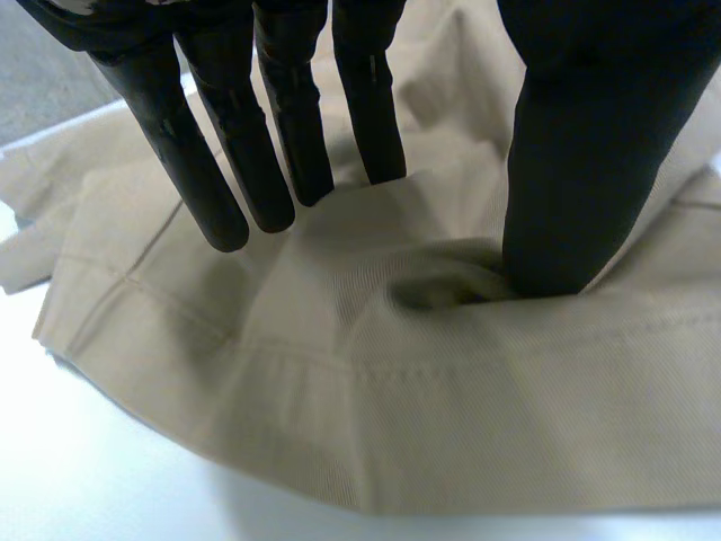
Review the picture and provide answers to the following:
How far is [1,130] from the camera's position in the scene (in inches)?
23.59

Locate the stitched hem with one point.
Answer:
(450, 383)

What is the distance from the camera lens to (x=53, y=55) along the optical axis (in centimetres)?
60.3

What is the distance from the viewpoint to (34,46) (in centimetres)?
58.8

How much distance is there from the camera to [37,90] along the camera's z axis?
0.61 metres

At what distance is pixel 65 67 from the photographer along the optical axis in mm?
615
